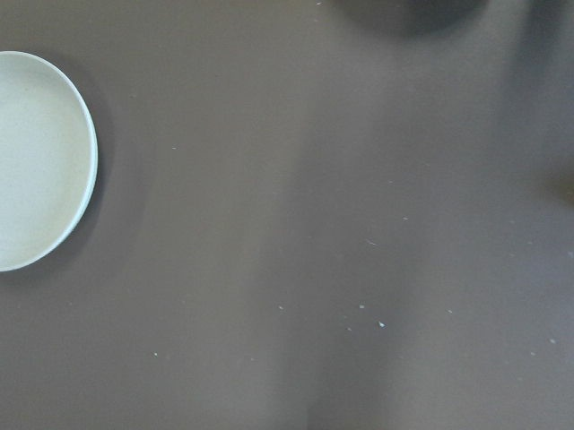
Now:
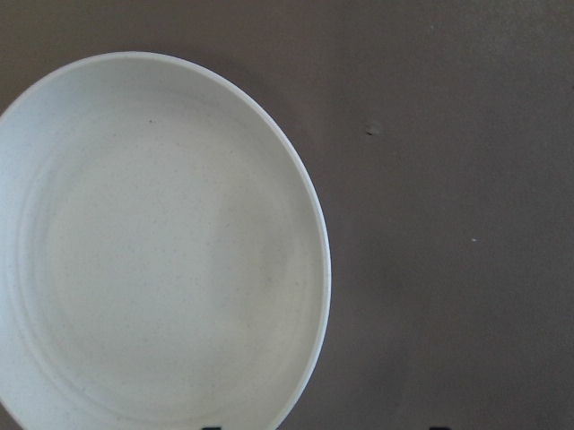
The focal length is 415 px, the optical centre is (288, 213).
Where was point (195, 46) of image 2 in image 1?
[82, 51]
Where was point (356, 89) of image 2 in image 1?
[162, 76]
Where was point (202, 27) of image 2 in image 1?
[86, 40]
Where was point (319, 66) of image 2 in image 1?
[145, 64]
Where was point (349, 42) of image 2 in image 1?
[159, 51]
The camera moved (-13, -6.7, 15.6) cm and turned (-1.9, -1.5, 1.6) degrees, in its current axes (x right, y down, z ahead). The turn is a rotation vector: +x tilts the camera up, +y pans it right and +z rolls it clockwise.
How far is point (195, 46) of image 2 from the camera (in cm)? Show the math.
Same point in image 1: (82, 51)
Lens distortion: small
With the camera's turn undone = (82, 51) rotated by (1.9, 1.5, -1.6) degrees = (88, 43)
Shift in x = 88 - 195 = -107 px
Pixels from centre = 88 - 288 = -200 px
Depth = (focal length · move right - pixels from centre · move ahead) / shift = (415 · (-13) - (-200) · 15.6) / (-107) = (-5395 - (-3120)) / (-107) = -2275 / (-107) = 21.3 cm
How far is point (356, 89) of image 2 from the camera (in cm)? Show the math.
Same point in image 1: (162, 76)
Lens distortion: small
With the camera's turn undone = (162, 76) rotated by (1.9, 1.5, -1.6) degrees = (168, 65)
Shift in x = 168 - 356 = -188 px
Pixels from centre = 168 - 288 = -120 px
Depth = (focal length · move right - pixels from centre · move ahead) / shift = (415 · (-13) - (-120) · 15.6) / (-188) = (-5395 - (-1872)) / (-188) = -3523 / (-188) = 18.7 cm
